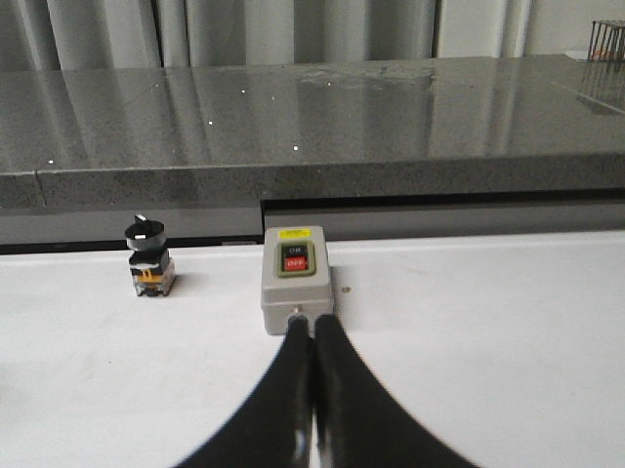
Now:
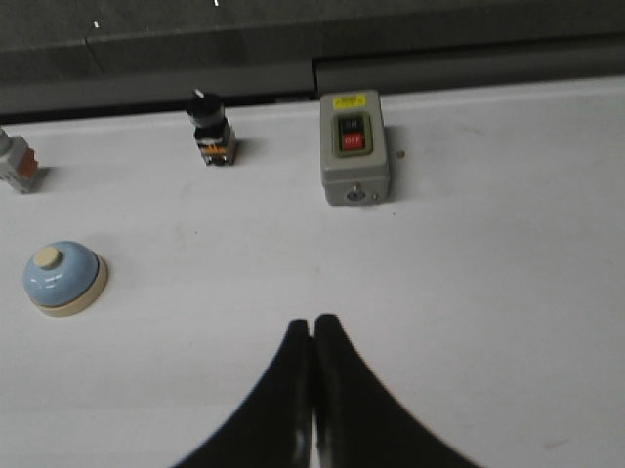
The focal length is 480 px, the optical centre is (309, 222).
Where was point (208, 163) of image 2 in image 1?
[140, 294]
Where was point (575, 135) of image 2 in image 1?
[516, 278]
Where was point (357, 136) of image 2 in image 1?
[301, 260]
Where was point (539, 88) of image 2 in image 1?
[475, 240]
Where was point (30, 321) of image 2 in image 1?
out of view
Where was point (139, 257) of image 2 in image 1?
[33, 389]
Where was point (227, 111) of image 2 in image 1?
[170, 249]
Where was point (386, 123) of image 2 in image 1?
[331, 262]
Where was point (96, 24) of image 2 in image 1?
[50, 161]
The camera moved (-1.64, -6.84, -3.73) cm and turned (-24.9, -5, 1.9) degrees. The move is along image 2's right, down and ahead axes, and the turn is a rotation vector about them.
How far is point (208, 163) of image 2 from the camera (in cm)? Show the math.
Match in image 1: (140, 294)
Lens distortion: small
With the camera's turn undone = (140, 294) rotated by (24.9, 5, -1.9) degrees = (181, 87)
Parallax in y = 87 - 163 = -76 px
Pixels from centre = 87 - 222 = -135 px
Depth = (focal length * move down - pixels from centre * move ahead) / parallax = (480 * (-6.84) - (-135) * (-3.73)) / (-76) = (-3283.2 - 503.55) / (-76) = -3786.75 / (-76) = 49.8 cm
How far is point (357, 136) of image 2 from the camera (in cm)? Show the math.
Match in image 1: (301, 260)
Lens distortion: small
With the camera's turn undone = (301, 260) rotated by (24.9, 5, -1.9) degrees = (342, 43)
Parallax in y = 43 - 136 = -93 px
Pixels from centre = 43 - 222 = -179 px
Depth = (focal length * move down - pixels from centre * move ahead) / parallax = (480 * (-6.84) - (-179) * (-3.73)) / (-93) = (-3283.2 - 667.67) / (-93) = -3950.87 / (-93) = 42.5 cm
